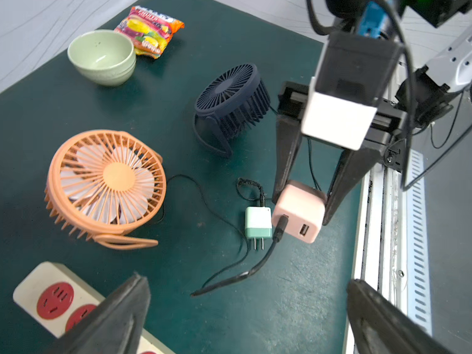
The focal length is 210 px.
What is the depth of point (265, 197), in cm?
37.4
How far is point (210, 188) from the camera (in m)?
0.369
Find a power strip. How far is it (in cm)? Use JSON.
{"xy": [51, 294], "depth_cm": 24.9}
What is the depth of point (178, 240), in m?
0.323
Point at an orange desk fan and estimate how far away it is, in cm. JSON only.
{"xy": [105, 192], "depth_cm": 24.8}
